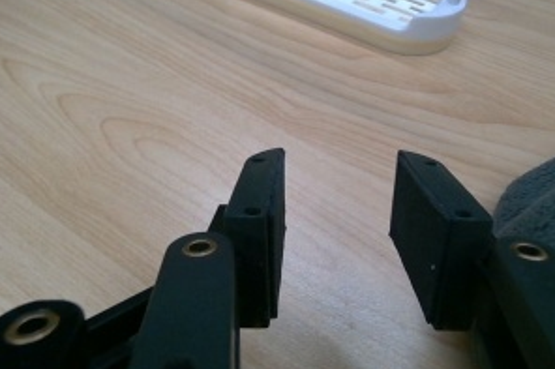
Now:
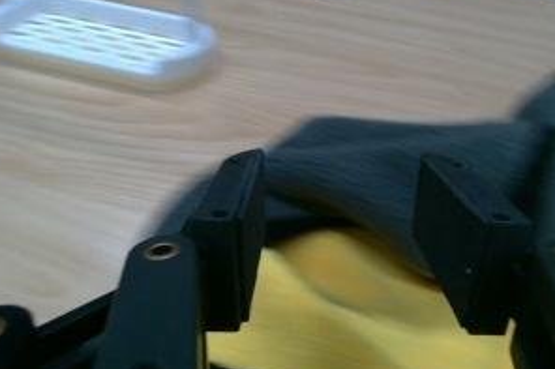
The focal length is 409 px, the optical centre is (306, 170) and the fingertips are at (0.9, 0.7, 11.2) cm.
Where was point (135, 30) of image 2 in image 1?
out of view
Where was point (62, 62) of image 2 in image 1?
[298, 1]
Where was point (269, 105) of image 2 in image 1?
[527, 92]
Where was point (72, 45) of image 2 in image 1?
out of view
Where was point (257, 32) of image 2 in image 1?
[492, 2]
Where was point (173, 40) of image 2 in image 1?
out of view
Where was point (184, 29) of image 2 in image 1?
out of view
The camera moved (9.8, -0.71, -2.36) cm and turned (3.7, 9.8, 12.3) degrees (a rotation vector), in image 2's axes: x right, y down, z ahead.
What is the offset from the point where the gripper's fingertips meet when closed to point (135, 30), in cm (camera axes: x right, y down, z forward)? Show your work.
Match in image 1: out of view, so can't triangulate
Estimated depth ≈ 31.1 cm
Right of the camera = (x − centre x) × depth / focal length = (135 − 306) × 31.1 / 409 = -13.0 cm
Down from the camera = (y − centre y) × depth / focal length = (30 − 170) × 31.1 / 409 = -10.6 cm
From the fingertips = (right, down, depth) − fingertips = (-13.0, -10.6, 31.1) − (0.9, 0.7, 11.2) = (-13.9, -11.3, 19.9) cm
If I closed now, would that point be between the fingertips? no
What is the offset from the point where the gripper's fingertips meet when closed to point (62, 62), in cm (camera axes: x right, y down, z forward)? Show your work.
Match in image 1: (298, 1)
Lens distortion: small
With the camera's turn undone = (298, 1) rotated by (-3.7, -9.8, -12.3) degrees = (195, 40)
Disparity in x = 195 − 62 = 133 px
Pixels from centre = 195 − 306 = -111 px
Depth = (focal length × move right − pixels from centre × move ahead) / disparity = (409 × 9.8 − (-111) × (-2.36)) / 133 = (4008.2 − 261.96) / 133 = 3746.24 / 133 = 28.2 cm
Right of the camera ≈ -17.0 cm
Down from the camera ≈ -7.5 cm
From the fingertips = (right, down, depth) − fingertips = (-17.0, -7.5, 28.2) − (0.9, 0.7, 11.2) = (-17.9, -8.2, 17.0) cm
If I closed now, would that point be between the fingertips? no
